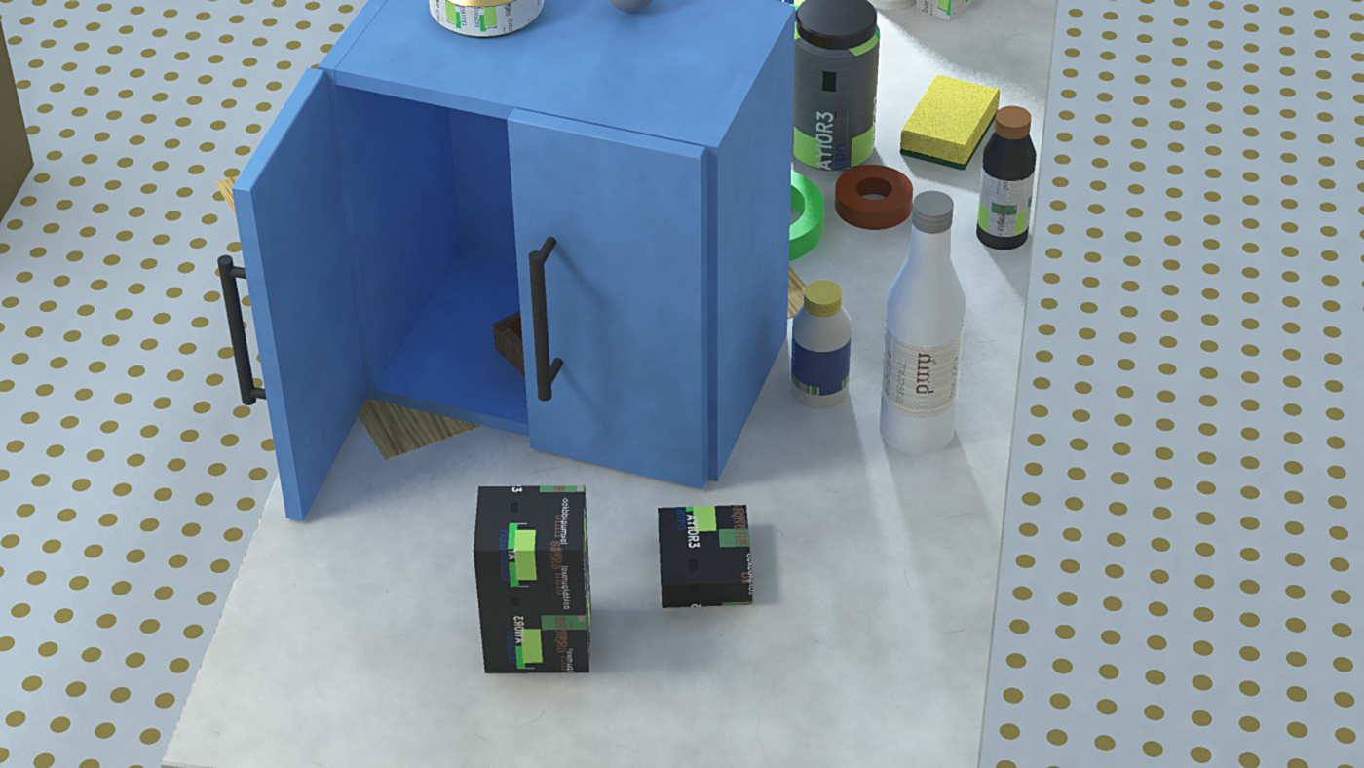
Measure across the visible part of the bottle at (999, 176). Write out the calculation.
True size ≈ 4.4 cm
Opposite edges: (981, 175), (1033, 180)
Size in the image = sqrt((1033 - 981)^2 + (180 - 175)^2) = 52 px
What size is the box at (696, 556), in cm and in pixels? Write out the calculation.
True size ≈ 6.7 cm
Opposite edges: (660, 558), (750, 554)
Size in the image = sqrt((750 - 660)^2 + (558 - 554)^2) = 90 px
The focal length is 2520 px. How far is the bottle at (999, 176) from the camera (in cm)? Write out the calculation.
Depth = focal length * true size / size in the image = 2520 * 4.4 / 52 = 213.2 cm
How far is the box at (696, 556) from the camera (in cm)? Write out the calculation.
Depth = focal length * true size / size in the image = 2520 * 6.7 / 90 = 187.6 cm
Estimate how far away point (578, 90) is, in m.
1.810
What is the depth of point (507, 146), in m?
2.074
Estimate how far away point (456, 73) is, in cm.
182.6
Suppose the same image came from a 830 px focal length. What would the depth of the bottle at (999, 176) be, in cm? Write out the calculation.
Depth = focal length * true size / size in the image = 830 * 4.4 / 52 = 70.2 cm
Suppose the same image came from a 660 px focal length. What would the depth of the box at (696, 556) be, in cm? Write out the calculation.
Depth = focal length * true size / size in the image = 660 * 6.7 / 90 = 49.1 cm
